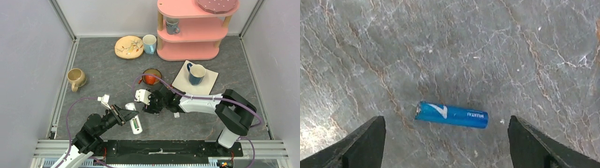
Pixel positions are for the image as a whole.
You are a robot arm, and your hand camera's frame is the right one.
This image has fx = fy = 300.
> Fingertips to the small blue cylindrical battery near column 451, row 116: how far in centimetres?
2.0
